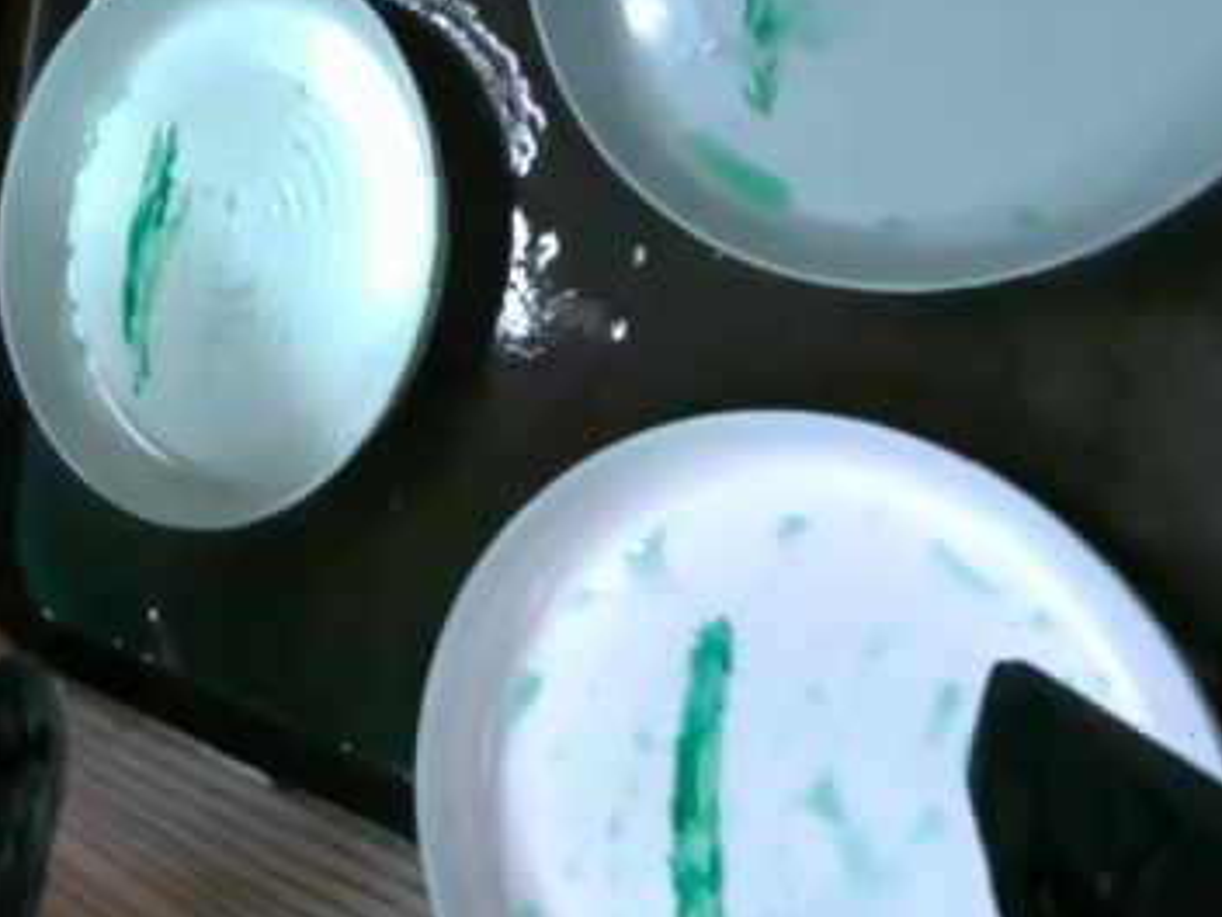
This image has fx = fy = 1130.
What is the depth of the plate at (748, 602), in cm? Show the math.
Real size ≈ 17.4 cm
Edge pixels: (432, 670), (1185, 670)
Apparent size = 1185 - 432 = 753 px
Distance from the camera = focal length * real size / apparent size = 1130 * 17.4 / 753 = 26.1 cm
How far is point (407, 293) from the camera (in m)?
0.332
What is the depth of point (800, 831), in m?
0.266
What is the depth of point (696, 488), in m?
0.283
